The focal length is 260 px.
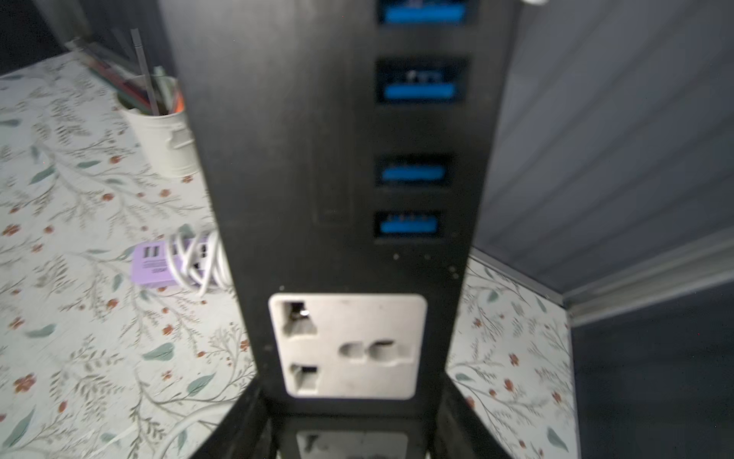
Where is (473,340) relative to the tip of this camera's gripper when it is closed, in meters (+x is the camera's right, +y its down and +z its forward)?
(0.187, 0.120, 0.314)

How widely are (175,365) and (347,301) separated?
363 millimetres

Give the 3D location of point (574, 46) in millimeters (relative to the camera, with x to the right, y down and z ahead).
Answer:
(232, -176, 272)

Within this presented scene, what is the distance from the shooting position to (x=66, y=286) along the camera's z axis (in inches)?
12.73

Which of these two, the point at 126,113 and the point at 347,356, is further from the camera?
the point at 126,113

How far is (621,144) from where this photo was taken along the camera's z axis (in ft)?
1.020

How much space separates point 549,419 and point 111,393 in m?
0.566

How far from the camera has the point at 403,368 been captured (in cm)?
6.1

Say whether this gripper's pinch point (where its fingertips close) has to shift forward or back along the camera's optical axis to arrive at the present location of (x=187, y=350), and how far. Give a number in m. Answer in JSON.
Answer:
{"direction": "forward", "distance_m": 0.224}

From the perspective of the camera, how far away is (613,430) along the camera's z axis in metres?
0.371

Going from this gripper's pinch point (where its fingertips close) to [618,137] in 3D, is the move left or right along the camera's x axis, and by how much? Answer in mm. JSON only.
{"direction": "right", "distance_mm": 315}

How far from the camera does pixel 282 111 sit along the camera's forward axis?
4.2cm

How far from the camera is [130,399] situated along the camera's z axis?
11.20 inches

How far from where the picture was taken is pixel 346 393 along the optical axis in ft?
0.217

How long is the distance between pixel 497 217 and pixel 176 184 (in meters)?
0.555

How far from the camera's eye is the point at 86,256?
0.346 meters

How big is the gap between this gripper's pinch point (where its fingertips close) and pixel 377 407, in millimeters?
28

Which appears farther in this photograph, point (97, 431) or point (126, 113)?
point (126, 113)

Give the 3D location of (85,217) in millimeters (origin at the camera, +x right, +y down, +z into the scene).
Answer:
(-390, -11, 370)

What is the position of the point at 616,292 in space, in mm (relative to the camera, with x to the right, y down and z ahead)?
(442, 106, 436)

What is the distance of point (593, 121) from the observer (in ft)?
1.010

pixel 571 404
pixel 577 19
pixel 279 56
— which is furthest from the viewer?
pixel 571 404

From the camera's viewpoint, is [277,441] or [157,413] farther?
[157,413]

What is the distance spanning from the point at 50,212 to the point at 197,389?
0.320m

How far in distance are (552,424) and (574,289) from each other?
23.7 cm

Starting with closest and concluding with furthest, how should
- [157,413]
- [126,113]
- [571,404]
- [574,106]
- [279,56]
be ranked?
[279,56]
[157,413]
[574,106]
[126,113]
[571,404]

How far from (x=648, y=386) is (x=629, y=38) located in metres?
0.416
